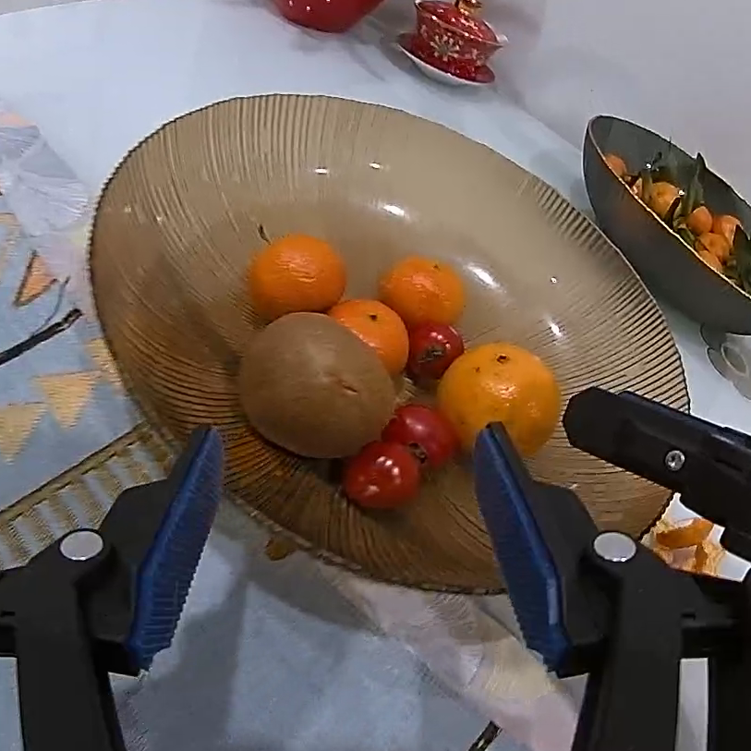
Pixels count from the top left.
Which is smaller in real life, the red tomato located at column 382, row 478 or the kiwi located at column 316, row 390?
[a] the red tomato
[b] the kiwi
[a]
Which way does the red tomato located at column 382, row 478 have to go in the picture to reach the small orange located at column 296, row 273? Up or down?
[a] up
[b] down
[a]
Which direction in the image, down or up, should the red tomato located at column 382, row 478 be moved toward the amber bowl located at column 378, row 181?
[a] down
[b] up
[b]
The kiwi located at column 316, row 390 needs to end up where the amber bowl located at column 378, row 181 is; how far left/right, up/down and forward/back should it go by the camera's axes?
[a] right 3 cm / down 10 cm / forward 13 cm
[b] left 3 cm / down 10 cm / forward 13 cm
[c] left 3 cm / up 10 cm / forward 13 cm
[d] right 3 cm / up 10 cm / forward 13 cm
[d]
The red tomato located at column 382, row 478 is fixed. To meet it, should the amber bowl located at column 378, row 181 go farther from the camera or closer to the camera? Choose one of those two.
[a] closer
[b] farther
[a]
